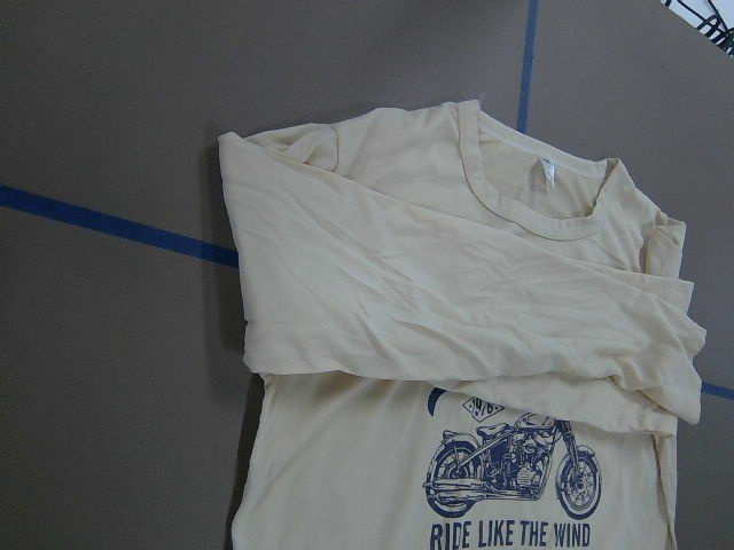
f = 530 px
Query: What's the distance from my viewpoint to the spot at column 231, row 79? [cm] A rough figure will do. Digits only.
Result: 32
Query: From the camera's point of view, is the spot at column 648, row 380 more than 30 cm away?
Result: yes
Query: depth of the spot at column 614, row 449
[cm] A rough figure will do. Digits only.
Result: 45
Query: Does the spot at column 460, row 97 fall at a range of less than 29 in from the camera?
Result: yes
